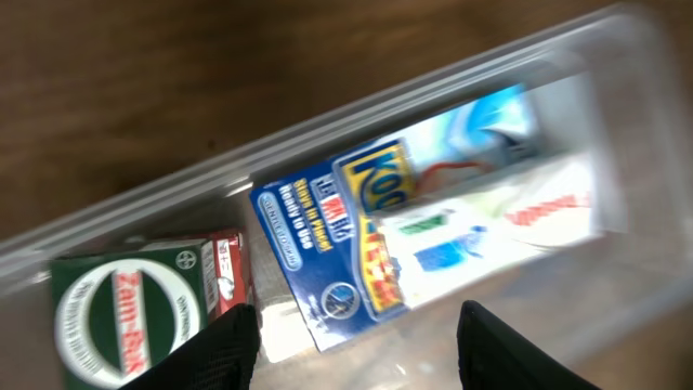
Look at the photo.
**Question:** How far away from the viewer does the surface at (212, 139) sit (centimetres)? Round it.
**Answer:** 21 centimeters

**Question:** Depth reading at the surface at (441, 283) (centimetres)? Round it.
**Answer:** 18 centimeters

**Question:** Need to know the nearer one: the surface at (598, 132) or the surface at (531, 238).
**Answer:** The surface at (531, 238)

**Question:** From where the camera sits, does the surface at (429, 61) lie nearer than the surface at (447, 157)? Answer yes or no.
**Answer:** No

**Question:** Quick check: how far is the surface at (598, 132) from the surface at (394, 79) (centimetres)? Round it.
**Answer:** 16 centimeters

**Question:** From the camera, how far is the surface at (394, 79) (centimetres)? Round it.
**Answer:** 23 centimeters

